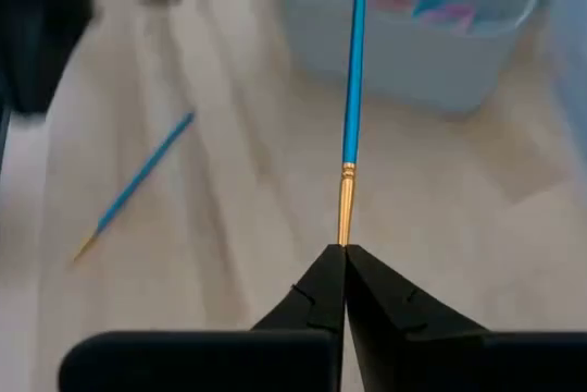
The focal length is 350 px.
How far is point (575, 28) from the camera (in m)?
0.309
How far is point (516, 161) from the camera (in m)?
0.250
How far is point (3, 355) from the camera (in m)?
0.227
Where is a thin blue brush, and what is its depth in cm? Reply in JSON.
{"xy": [187, 121], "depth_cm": 31.7}
